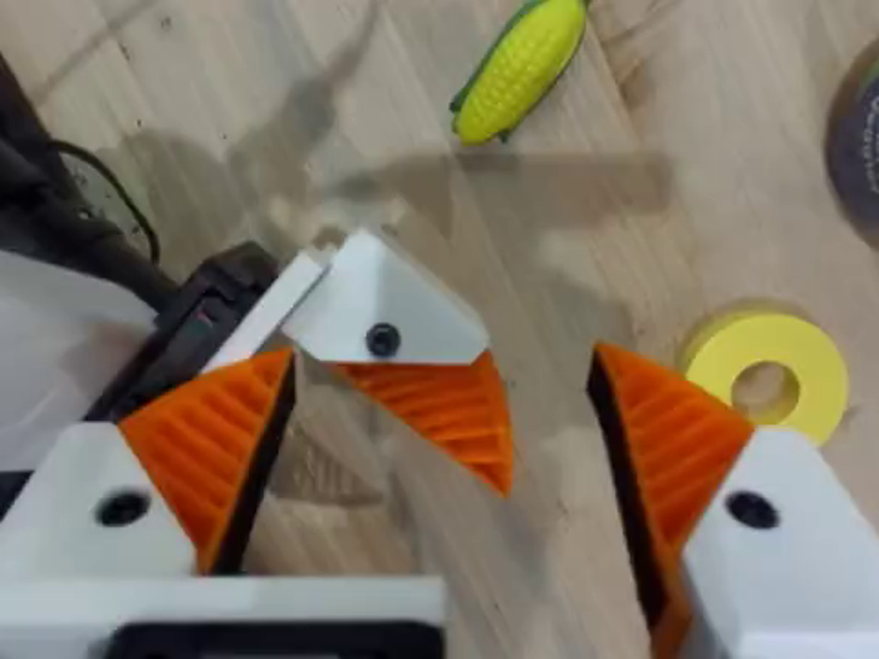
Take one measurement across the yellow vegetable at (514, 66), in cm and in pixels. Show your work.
True span ~ 3.6 cm
Endpoints: (489, 48), (549, 90)
Span in the image = sqrt((549 - 489)**2 + (90 - 48)**2) = 73 px
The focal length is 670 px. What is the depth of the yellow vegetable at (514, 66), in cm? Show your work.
Depth = focal length * true span / span in the image = 670 * 3.6 / 73 = 33.0 cm
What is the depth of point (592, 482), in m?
0.40
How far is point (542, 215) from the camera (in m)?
0.37
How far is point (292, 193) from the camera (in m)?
0.37
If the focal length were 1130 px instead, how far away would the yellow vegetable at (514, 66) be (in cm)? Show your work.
Depth = focal length * true span / span in the image = 1130 * 3.6 / 73 = 55.7 cm
